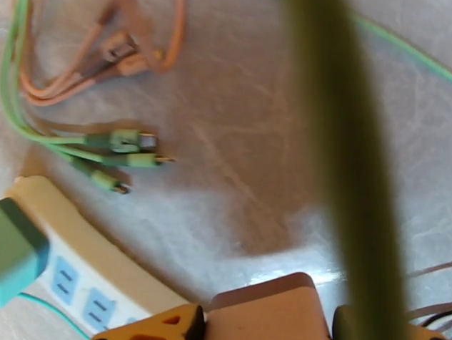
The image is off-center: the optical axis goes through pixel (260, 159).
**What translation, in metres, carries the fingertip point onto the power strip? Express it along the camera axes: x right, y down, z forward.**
(-0.082, 0.010, 0.028)

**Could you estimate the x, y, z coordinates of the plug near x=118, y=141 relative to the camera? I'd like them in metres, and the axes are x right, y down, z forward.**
(-0.066, -0.010, 0.124)

